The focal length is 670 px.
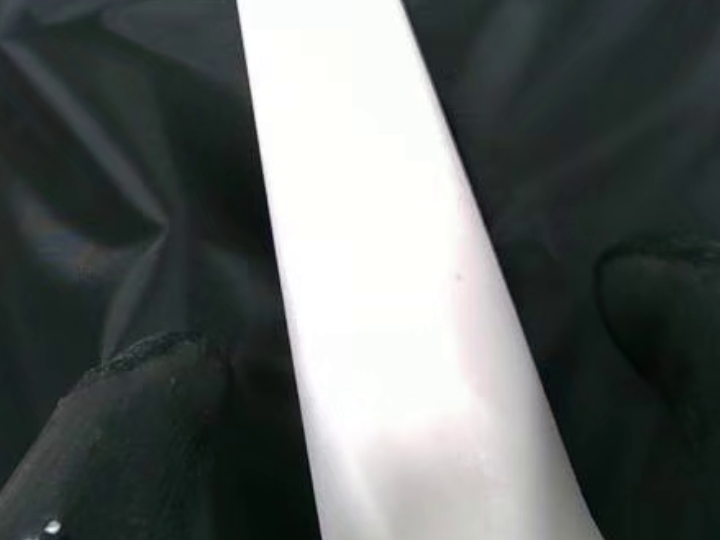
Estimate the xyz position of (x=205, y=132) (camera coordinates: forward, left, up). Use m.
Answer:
(0.131, 0.031, 0.027)

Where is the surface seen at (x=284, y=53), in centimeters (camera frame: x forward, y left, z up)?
(12.1, 1.4, 4.0)

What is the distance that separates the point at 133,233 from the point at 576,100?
8.7 cm

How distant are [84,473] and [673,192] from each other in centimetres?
10.1

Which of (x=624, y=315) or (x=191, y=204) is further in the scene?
(x=191, y=204)

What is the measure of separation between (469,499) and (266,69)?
8.0cm

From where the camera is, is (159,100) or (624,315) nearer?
(624,315)

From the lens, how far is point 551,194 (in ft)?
0.391

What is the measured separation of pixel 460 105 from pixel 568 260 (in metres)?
0.037

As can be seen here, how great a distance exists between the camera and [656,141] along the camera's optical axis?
0.118 meters

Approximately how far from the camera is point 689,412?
3.01 inches

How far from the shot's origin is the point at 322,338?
0.098 meters

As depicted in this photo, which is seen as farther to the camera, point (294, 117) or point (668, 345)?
point (294, 117)

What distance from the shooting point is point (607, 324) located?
0.320ft

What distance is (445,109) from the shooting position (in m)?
0.127

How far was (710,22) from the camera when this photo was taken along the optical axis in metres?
0.125

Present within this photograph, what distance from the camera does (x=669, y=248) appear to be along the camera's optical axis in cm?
8.8

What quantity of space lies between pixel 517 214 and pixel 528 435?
0.139ft

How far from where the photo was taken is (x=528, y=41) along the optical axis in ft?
0.430

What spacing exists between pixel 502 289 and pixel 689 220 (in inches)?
1.46

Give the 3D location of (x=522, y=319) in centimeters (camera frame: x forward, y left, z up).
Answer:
(11.1, -2.7, -0.8)
